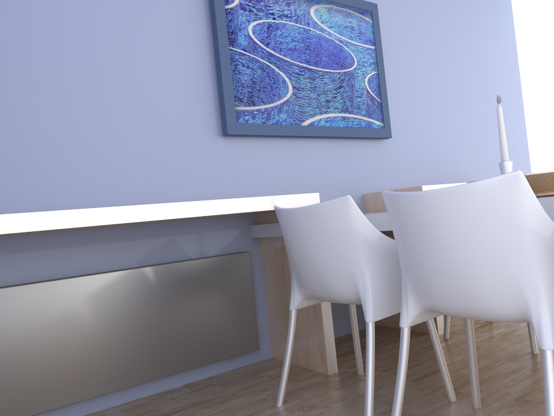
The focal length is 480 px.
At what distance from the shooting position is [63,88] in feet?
6.80

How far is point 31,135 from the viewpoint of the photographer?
198 cm

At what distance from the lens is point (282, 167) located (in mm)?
2724

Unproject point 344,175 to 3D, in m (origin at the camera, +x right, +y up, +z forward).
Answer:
(0.42, 0.20, 3.00)

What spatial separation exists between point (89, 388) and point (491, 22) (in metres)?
4.15

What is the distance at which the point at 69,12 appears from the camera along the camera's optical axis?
2.11 metres

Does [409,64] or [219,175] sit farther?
[409,64]

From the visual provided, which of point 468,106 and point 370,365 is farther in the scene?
point 468,106

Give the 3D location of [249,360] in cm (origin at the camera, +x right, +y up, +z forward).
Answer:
(-15, -79, 250)

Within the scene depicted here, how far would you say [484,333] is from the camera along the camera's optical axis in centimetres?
262

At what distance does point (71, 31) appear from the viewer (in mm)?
2112

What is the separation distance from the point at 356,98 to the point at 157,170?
4.57 feet

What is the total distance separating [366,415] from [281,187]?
1435 mm

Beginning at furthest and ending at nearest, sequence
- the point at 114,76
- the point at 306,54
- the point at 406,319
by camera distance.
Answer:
the point at 306,54 > the point at 114,76 > the point at 406,319

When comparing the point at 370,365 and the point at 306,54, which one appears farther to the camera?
the point at 306,54

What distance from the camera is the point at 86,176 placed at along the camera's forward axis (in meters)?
2.10

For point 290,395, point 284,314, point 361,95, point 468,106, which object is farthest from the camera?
point 468,106

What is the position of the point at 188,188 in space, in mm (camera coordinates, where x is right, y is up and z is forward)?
(-438, 98, 2378)

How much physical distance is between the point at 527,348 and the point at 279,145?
1622 mm

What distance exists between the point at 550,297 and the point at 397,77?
8.22ft

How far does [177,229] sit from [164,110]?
1.92 feet

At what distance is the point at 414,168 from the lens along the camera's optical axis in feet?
11.2

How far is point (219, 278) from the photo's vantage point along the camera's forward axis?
235 cm
